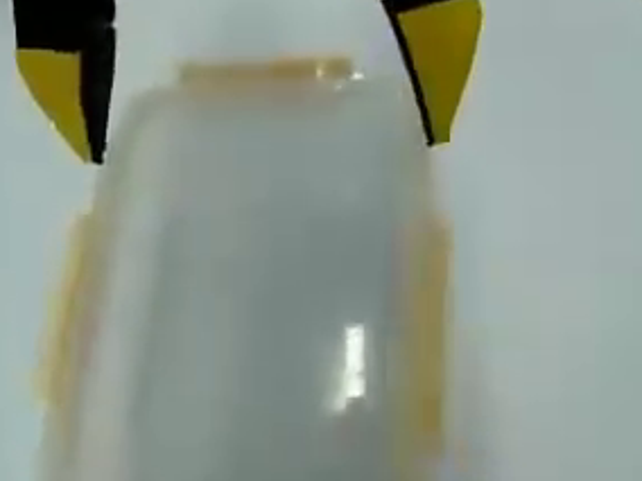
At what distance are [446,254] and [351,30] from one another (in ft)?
0.467

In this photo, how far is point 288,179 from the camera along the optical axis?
225 millimetres

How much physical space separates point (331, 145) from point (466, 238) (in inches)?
3.05

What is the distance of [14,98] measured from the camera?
0.272m

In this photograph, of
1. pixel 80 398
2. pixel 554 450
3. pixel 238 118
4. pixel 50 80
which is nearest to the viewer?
pixel 50 80

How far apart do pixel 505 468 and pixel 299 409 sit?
8.9cm

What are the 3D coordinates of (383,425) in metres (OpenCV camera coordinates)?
(0.026, 0.072, 0.180)

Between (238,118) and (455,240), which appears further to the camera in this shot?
(238,118)

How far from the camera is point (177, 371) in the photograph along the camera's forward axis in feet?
0.635

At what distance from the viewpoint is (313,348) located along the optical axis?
194 mm

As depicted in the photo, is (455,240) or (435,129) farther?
(455,240)

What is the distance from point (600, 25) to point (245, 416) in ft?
1.027

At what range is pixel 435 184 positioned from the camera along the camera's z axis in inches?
8.59

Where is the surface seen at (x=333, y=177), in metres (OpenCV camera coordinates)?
(0.006, -0.030, 0.223)

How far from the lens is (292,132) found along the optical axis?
0.235 metres

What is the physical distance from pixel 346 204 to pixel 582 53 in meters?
0.181

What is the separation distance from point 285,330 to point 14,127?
0.224m

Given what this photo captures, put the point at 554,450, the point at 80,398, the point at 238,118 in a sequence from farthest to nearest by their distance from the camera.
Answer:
the point at 238,118 > the point at 80,398 > the point at 554,450

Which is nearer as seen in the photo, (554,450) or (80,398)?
(554,450)

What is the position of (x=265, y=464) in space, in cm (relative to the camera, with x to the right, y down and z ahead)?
(-2.0, 8.9, 17.6)

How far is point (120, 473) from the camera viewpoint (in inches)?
6.96

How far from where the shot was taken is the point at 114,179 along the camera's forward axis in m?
0.235

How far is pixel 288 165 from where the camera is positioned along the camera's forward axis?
0.747 ft
